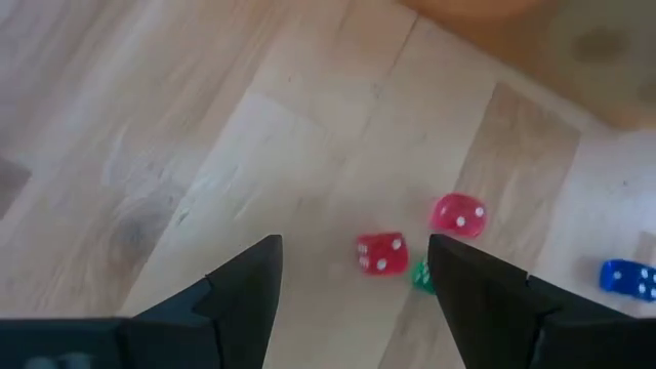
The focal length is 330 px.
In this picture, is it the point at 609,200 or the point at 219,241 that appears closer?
the point at 219,241

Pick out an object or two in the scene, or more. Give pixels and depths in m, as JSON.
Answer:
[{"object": "tiny dice", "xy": [382, 254], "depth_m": 0.111}]

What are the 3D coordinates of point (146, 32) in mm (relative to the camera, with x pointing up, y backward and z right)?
(54, -115, -64)

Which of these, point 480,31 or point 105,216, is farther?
point 480,31

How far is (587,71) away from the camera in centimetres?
12.7

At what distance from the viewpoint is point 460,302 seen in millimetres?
87

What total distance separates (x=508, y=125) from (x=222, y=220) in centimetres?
12.1

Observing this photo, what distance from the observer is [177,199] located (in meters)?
0.11

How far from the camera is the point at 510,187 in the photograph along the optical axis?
13.6 cm

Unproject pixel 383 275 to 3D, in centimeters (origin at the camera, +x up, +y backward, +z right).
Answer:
(-3.2, -12.2, 2.0)

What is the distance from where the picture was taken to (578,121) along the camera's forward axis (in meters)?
0.15

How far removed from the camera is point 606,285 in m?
0.14

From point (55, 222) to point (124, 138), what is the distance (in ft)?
0.11

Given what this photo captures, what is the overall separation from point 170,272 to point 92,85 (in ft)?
0.22

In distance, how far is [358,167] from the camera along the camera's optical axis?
125 mm

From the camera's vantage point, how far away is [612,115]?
0.14 m

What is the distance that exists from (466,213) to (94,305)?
0.414 ft
